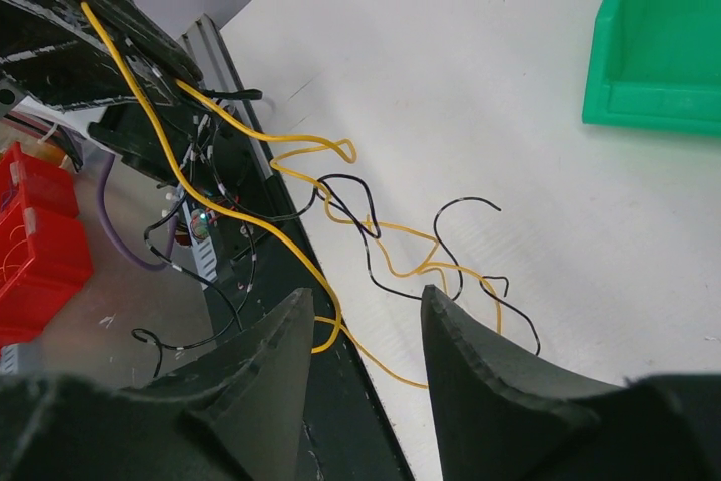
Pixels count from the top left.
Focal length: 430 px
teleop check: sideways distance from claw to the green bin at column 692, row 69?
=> Right by 22.5 cm.
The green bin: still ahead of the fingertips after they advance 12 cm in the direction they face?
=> Yes.
